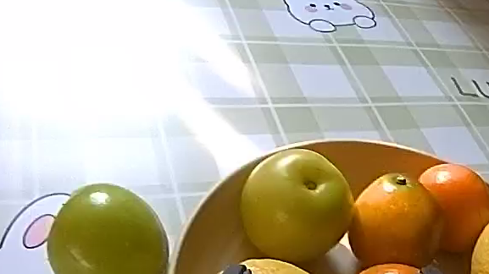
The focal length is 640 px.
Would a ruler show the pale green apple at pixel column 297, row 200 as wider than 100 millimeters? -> No
